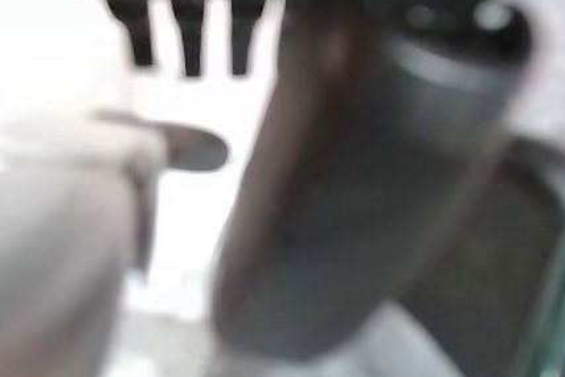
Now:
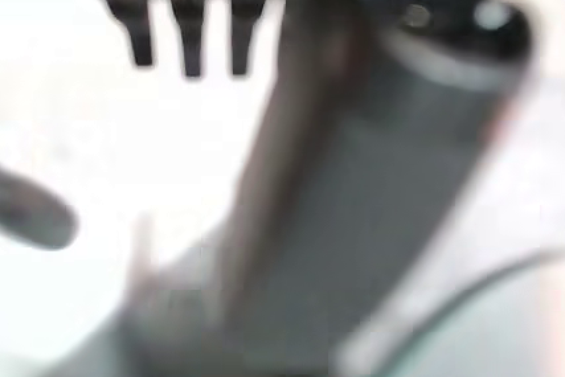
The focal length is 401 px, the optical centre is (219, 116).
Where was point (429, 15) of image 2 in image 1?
on the gripper
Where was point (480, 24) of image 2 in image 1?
on the gripper
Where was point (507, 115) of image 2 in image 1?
on the gripper
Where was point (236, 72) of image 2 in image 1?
on the gripper
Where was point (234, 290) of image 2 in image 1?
on the gripper
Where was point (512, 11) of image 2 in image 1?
on the gripper
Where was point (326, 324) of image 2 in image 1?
on the gripper
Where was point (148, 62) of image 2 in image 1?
on the gripper
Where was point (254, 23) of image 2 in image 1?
on the gripper
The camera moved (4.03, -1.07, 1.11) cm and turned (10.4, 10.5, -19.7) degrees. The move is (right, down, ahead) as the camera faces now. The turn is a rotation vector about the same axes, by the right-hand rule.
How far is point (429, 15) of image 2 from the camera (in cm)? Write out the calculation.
In image 1: it moves with the camera, so can't triangulate
Depth ≈ 5.0 cm
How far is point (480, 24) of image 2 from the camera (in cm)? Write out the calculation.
In image 1: it moves with the camera, so can't triangulate
Depth ≈ 4.8 cm
